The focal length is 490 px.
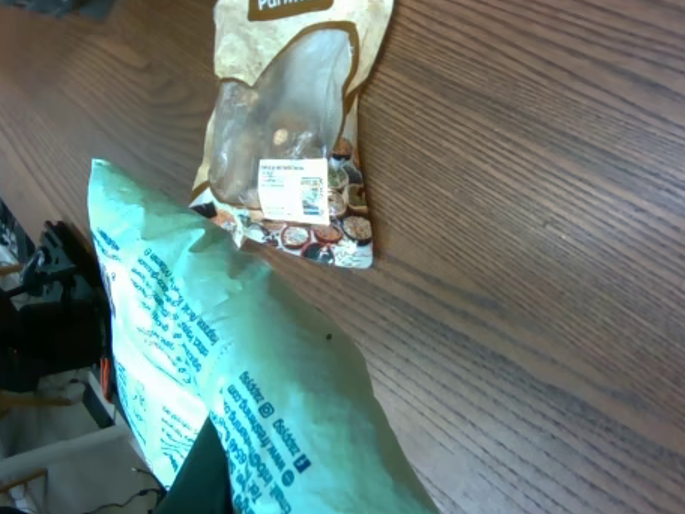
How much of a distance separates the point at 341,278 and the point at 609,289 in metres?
0.149

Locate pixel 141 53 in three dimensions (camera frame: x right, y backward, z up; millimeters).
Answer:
(-188, -436, 191)

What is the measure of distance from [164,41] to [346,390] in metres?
0.426

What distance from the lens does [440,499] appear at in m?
0.085

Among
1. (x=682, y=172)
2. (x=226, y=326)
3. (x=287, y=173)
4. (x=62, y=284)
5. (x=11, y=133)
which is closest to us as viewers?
(x=226, y=326)

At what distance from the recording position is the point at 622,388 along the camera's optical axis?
0.240 metres

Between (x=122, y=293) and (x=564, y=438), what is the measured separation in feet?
0.757

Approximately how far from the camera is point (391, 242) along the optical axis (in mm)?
302

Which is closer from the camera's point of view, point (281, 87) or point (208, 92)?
point (281, 87)

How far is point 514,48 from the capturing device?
10.35 inches

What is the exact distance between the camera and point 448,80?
281mm

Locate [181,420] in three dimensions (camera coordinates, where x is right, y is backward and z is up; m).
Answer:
(-0.035, -0.103, -0.036)

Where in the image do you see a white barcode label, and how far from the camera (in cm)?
(292,188), 29.7 cm

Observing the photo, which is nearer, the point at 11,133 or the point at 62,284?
the point at 62,284

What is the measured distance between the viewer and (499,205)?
268mm

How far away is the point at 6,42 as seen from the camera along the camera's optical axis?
1.948 feet

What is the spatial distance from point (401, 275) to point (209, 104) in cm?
21.6

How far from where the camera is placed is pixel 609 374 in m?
0.243
